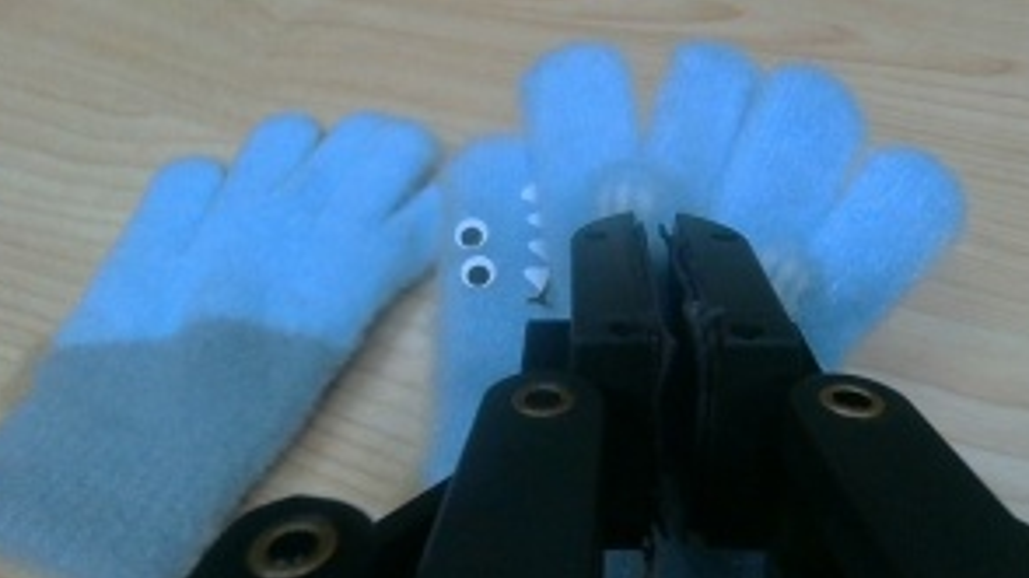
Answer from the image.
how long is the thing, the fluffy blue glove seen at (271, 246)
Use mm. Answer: 126
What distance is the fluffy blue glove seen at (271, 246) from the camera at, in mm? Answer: 185
